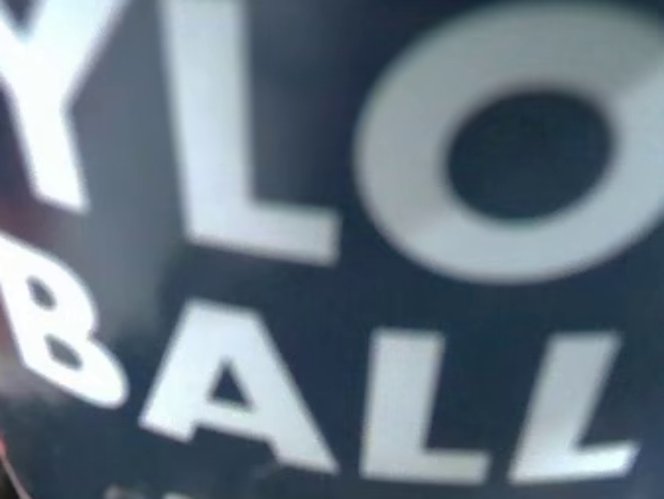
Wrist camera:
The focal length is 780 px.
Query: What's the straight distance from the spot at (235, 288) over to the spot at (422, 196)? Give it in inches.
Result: 0.5 in
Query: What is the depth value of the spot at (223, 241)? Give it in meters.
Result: 0.043 m
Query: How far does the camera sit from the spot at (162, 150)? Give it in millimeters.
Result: 41 mm
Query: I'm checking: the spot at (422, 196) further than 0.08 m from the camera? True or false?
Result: false
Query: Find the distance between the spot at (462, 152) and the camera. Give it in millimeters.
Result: 39 mm
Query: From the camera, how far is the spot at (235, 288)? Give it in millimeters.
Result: 44 mm
